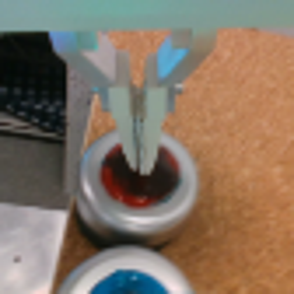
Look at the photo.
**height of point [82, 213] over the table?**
24mm

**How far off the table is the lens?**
208mm

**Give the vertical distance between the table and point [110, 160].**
42mm

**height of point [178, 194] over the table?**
39mm

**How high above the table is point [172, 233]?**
26mm

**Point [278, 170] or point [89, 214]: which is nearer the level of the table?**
point [278, 170]

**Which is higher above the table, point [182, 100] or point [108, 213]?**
point [108, 213]

